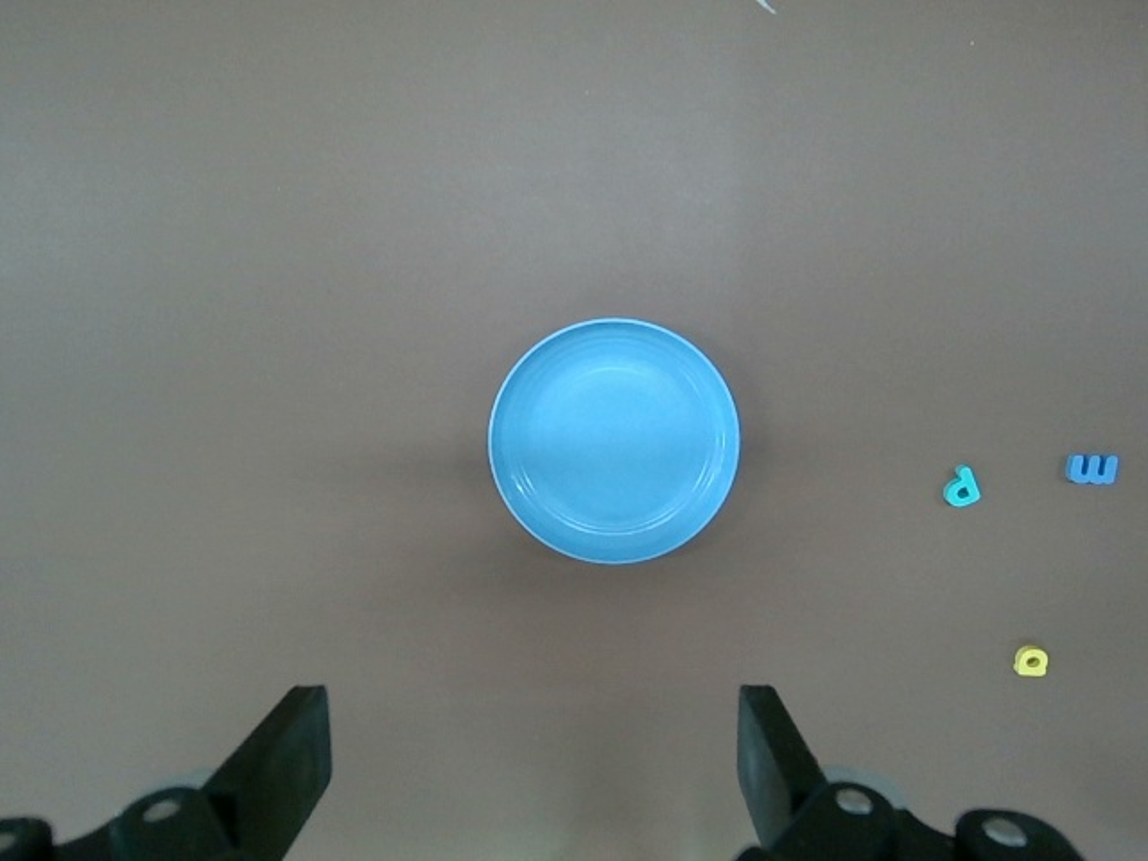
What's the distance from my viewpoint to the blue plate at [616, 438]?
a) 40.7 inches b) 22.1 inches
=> b
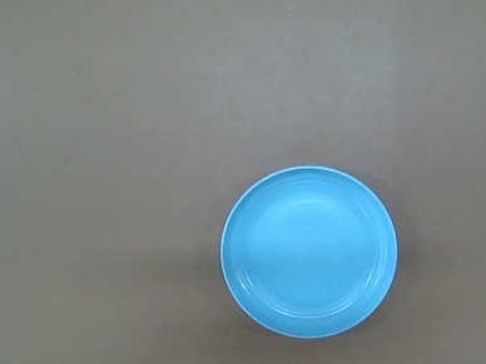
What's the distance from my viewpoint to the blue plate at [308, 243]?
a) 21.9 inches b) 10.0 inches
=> a
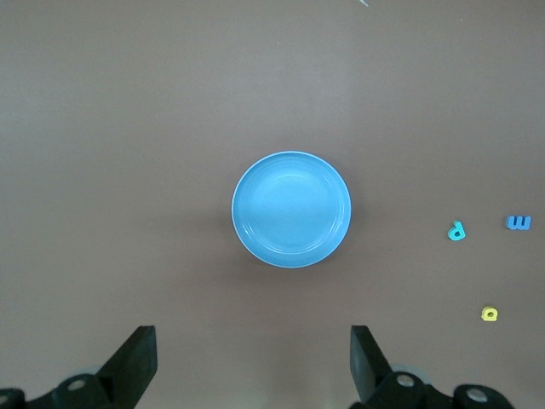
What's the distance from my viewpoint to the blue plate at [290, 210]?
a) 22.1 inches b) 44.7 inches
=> a
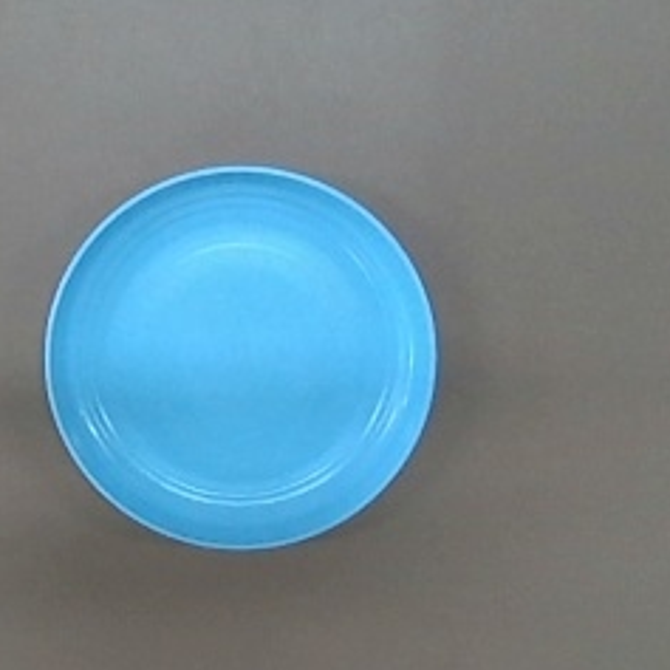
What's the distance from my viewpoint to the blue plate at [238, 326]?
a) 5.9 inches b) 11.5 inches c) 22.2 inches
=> c
